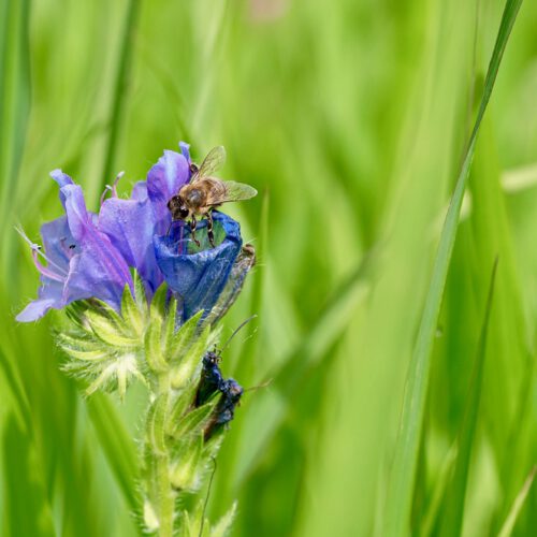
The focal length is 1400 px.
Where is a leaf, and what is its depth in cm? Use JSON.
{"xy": [468, 427], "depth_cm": 19.6}
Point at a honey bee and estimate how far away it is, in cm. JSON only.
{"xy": [206, 193], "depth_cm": 19.8}
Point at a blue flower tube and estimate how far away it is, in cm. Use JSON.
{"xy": [198, 262], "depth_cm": 18.9}
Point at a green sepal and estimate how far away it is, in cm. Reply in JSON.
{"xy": [191, 359], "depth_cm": 19.0}
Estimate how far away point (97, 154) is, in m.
0.254
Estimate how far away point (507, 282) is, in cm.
22.6
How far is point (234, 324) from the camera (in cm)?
24.4
